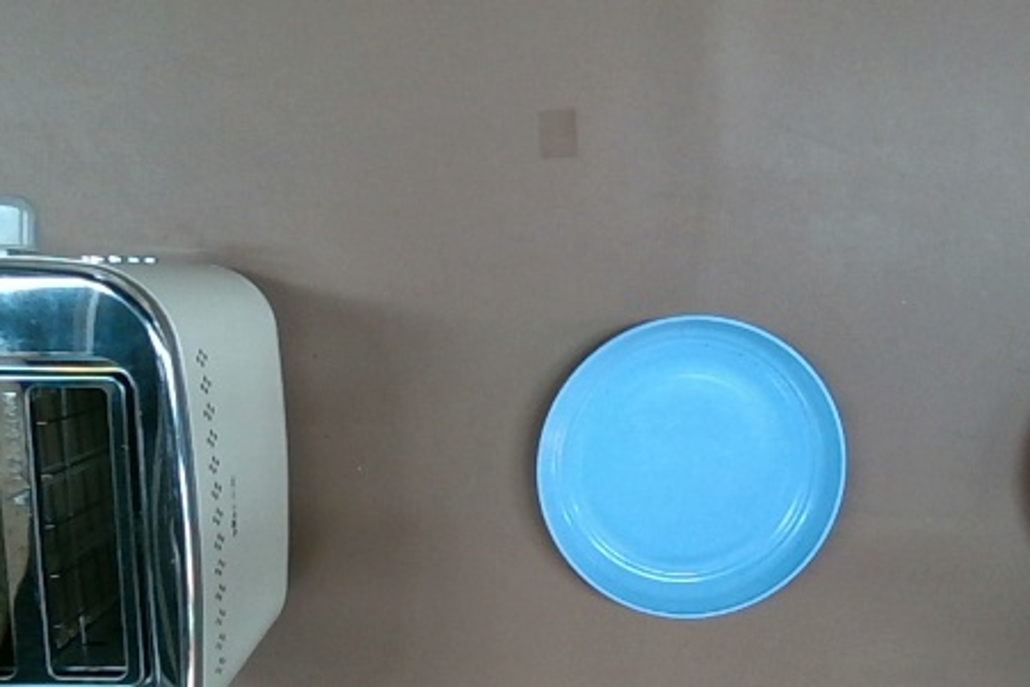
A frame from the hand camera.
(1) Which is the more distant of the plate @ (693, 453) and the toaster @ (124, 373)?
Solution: plate
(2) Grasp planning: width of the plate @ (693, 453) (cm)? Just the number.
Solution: 19.8
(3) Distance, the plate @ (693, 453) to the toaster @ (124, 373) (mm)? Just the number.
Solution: 345
